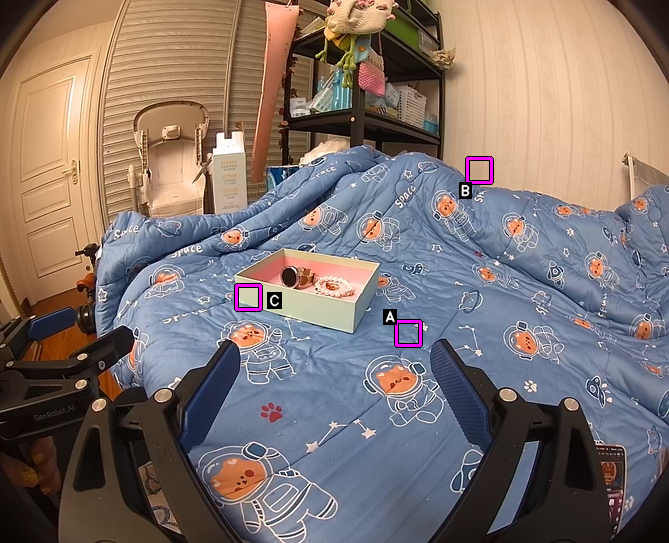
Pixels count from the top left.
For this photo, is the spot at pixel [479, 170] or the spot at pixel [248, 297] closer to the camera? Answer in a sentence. In the depth comparison of the spot at pixel [479, 170] and the spot at pixel [248, 297], the closer one is the spot at pixel [248, 297].
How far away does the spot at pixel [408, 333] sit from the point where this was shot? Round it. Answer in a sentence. The spot at pixel [408, 333] is at a depth of 13 inches.
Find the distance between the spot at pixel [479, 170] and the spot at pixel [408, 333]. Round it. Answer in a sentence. Measured point to point, the spot at pixel [479, 170] and the spot at pixel [408, 333] are 51 inches apart.
